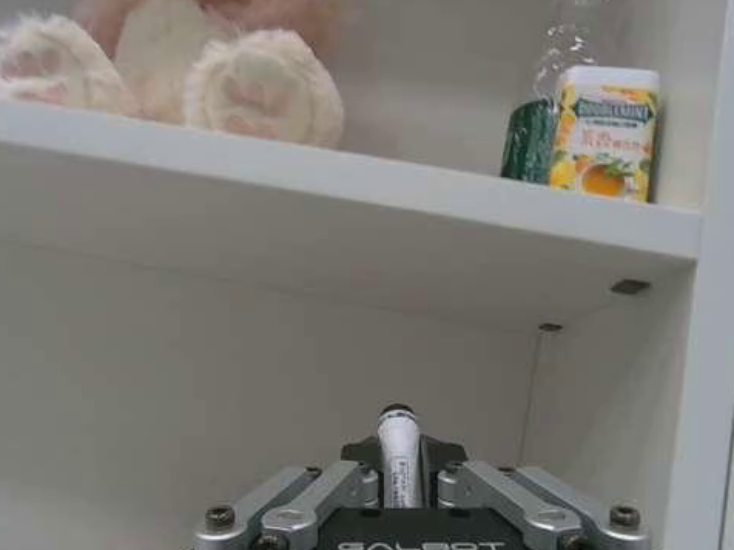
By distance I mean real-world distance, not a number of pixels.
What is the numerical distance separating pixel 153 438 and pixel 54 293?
0.453 feet

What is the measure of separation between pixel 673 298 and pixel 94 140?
0.742ft

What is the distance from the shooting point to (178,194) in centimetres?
25.9

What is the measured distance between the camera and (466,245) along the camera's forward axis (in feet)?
0.82

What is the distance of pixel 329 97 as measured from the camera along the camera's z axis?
0.923ft

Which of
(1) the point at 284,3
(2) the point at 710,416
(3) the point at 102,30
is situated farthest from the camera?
(3) the point at 102,30

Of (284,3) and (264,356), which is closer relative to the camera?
(284,3)

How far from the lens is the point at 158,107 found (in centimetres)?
34.9

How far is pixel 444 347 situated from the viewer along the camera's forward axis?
0.44 metres

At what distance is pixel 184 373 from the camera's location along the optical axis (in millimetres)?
448

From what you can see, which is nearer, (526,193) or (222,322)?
(526,193)

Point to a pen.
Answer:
[397, 442]

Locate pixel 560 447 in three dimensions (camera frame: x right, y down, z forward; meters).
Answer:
(0.109, 0.098, 0.333)

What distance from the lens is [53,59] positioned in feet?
0.96

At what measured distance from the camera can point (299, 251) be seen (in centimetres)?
32.0

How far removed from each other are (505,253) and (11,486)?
1.330ft

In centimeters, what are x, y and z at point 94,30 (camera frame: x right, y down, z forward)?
(-18.6, -16.7, 42.4)

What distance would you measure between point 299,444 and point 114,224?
0.660 feet
